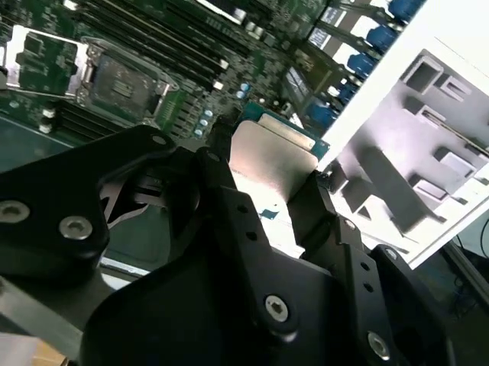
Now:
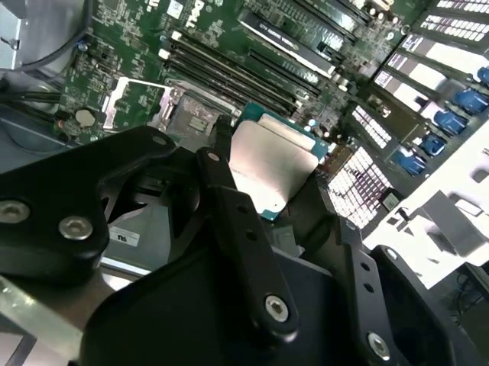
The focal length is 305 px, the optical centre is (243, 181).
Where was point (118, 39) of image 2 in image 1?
out of view
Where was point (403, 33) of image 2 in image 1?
out of view
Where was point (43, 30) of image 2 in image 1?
out of view
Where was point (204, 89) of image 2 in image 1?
[124, 49]
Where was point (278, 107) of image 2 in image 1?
[206, 70]
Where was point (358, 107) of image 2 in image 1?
[292, 68]
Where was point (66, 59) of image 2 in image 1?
out of view
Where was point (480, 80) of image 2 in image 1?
[393, 15]
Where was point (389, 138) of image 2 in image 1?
[307, 92]
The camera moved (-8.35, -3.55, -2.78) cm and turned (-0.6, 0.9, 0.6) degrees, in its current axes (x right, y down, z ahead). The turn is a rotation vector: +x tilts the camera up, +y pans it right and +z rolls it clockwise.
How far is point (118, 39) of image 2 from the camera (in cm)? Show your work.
Match in image 1: out of view, so can't triangulate
Estimated depth ~ 29.6 cm
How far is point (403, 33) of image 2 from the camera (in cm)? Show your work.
Match in image 1: out of view, so can't triangulate
Estimated depth ~ 30.8 cm
